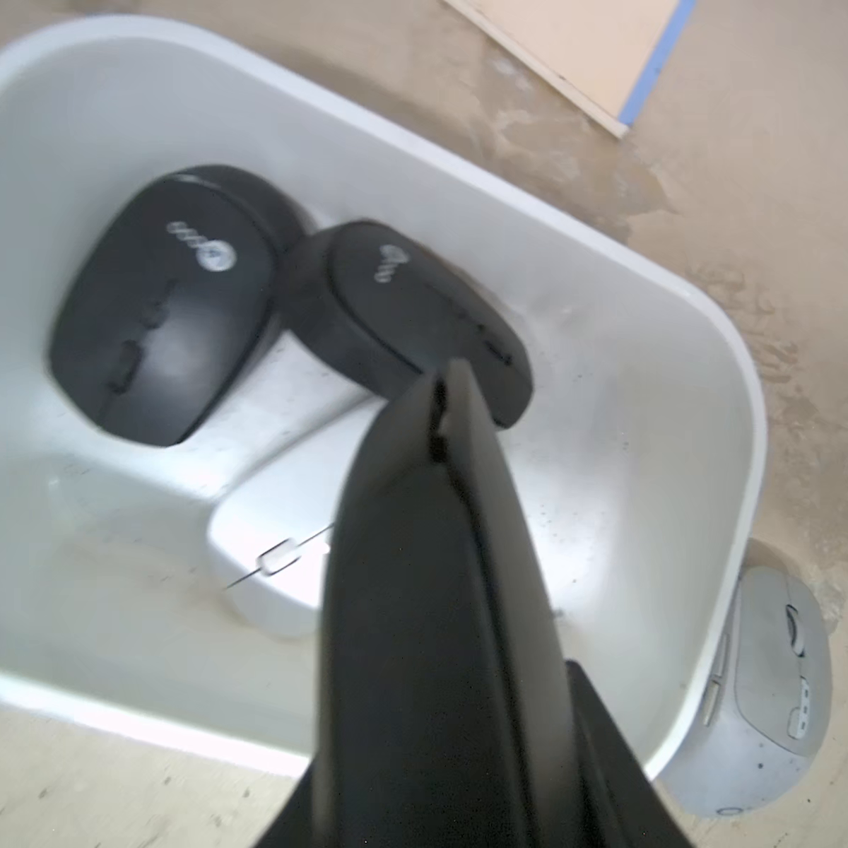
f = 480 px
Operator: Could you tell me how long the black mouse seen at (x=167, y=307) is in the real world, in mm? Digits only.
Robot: 98
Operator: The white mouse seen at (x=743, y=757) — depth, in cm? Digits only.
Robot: 19.3
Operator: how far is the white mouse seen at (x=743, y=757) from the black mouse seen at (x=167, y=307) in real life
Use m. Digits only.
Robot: 0.269
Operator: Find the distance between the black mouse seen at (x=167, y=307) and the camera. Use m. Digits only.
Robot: 0.158
